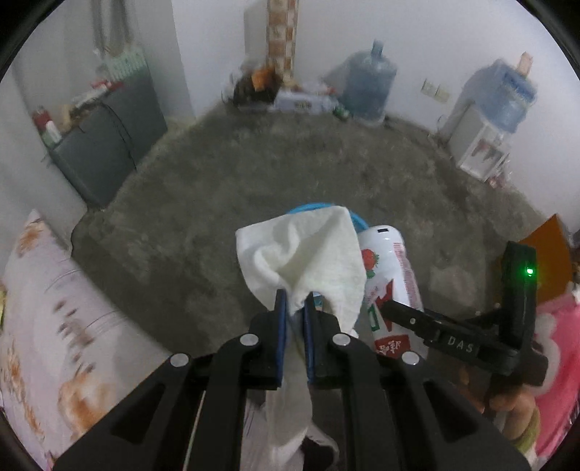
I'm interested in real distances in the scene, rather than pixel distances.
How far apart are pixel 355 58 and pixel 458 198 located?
89.1 centimetres

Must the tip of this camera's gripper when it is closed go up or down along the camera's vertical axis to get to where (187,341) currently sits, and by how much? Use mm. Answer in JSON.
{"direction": "down", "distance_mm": 247}

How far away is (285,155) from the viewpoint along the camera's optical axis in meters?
0.897

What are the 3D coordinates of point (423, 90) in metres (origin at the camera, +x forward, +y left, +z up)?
(0.918, -0.783, 0.921)

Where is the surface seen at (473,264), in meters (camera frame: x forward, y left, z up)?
(0.733, -0.787, -0.083)

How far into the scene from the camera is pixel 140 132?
2.581 feet

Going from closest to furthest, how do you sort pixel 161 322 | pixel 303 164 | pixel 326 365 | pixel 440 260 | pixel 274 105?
pixel 326 365 < pixel 161 322 < pixel 440 260 < pixel 303 164 < pixel 274 105

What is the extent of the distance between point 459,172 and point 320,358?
141.7cm

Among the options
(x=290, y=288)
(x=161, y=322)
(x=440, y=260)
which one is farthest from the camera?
(x=440, y=260)

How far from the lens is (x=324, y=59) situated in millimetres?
957

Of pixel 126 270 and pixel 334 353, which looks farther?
pixel 126 270

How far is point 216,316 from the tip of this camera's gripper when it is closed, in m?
0.550

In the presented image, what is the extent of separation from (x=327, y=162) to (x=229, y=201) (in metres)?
0.434

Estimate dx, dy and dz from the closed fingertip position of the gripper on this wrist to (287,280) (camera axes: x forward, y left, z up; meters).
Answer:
(-0.009, 0.002, 0.016)

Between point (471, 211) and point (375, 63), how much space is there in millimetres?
888

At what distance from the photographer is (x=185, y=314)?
1.951 feet

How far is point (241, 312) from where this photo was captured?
61.6cm

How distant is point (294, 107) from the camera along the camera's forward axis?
1026 millimetres

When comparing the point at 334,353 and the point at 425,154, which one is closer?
the point at 334,353

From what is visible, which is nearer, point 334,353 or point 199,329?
point 334,353

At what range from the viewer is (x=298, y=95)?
98.4cm

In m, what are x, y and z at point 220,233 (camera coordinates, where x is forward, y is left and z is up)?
(0.723, 0.240, 0.040)

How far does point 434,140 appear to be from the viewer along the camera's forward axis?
1100mm

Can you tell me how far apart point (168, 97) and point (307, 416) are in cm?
132.9

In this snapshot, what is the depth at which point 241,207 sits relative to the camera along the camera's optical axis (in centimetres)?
77.1

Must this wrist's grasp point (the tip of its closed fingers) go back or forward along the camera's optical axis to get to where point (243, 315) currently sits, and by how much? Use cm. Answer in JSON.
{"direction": "forward", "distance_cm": 48.2}

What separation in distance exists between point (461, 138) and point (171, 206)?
1.587 meters
